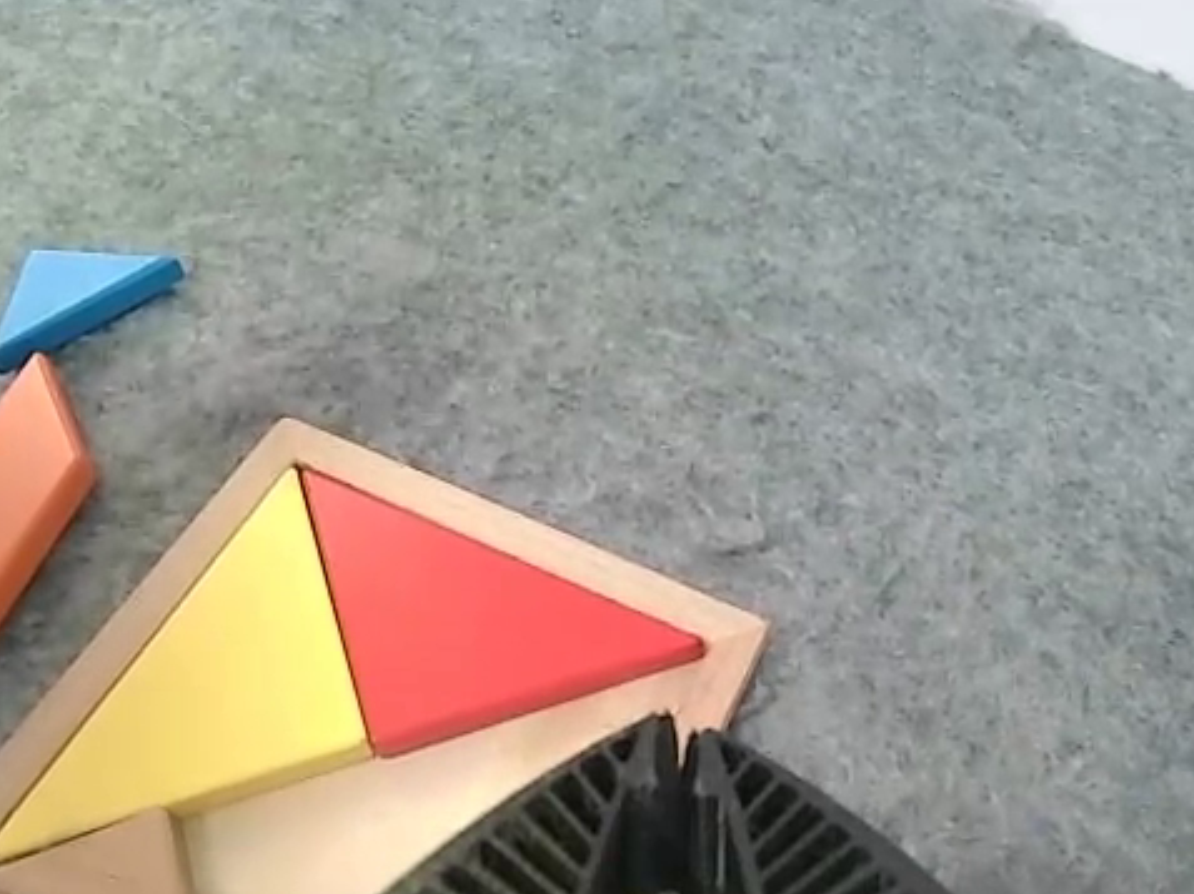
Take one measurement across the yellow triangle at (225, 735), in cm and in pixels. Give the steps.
True size: about 4.0 cm
Opposite edges: (133, 661), (285, 783)
Size in the image = sqrt((285 - 133)^2 + (783 - 661)^2) = 195 px
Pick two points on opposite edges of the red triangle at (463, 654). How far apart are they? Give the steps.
True size: about 4.4 cm
Opposite edges: (425, 745), (507, 554)
Size in the image = sqrt((507 - 425)^2 + (745 - 554)^2) = 208 px
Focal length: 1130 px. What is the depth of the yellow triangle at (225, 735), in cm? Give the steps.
Distance = focal length * true size / size in the image = 1130 * 4.0 / 195 = 23.2 cm
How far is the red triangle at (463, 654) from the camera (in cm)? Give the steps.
Distance = focal length * true size / size in the image = 1130 * 4.4 / 208 = 23.9 cm
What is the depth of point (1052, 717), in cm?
25.0
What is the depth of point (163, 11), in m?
0.329
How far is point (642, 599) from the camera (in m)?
0.242
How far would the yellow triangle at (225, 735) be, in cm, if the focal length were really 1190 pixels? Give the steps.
Distance = focal length * true size / size in the image = 1190 * 4.0 / 195 = 24.4 cm
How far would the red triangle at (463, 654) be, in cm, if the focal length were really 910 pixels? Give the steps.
Distance = focal length * true size / size in the image = 910 * 4.4 / 208 = 19.3 cm
